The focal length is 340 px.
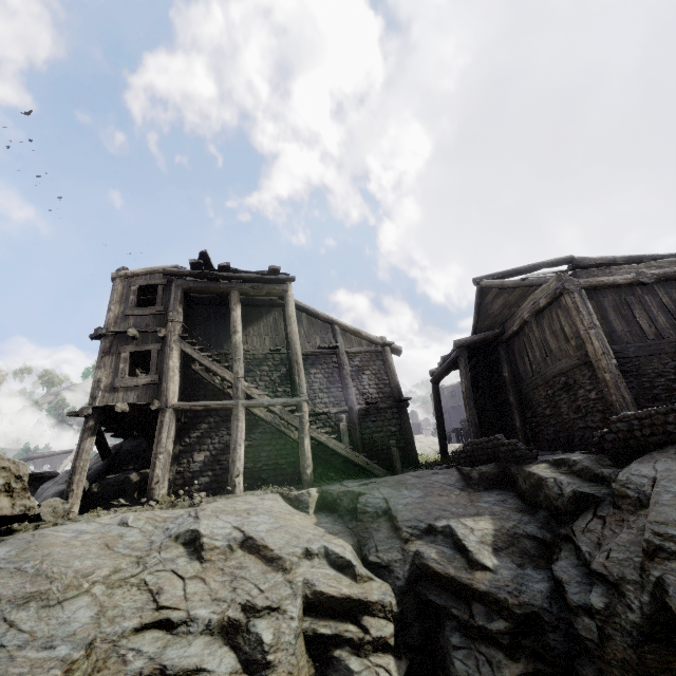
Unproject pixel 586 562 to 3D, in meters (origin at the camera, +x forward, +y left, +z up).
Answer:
(6.21, -4.57, -4.12)

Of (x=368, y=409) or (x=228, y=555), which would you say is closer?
(x=228, y=555)

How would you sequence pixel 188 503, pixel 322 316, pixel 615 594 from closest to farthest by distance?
1. pixel 615 594
2. pixel 188 503
3. pixel 322 316

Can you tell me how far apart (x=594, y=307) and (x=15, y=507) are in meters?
15.9

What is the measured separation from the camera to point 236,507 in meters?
8.45

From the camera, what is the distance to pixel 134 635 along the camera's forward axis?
5293mm

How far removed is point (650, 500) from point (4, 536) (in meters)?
12.4

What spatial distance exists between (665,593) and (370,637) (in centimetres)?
493

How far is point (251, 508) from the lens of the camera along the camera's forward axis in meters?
8.53

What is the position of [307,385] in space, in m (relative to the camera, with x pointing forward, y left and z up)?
(15.49, 1.38, -2.15)

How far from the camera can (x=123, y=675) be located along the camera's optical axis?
4828mm

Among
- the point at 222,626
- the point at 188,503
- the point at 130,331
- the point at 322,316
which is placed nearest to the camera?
the point at 222,626

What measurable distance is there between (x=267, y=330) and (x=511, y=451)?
1114 cm

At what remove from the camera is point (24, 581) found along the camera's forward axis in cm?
509

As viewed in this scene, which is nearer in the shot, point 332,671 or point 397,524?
point 332,671

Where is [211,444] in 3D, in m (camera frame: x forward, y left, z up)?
(13.40, 5.00, -4.21)

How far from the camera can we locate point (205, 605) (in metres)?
5.88

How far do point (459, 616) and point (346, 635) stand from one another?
230 centimetres

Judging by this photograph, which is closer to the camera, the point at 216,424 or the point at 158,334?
the point at 158,334

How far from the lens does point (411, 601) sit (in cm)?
743

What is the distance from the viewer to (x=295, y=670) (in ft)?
18.9

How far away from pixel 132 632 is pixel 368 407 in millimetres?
11375

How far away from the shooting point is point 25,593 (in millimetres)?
4941
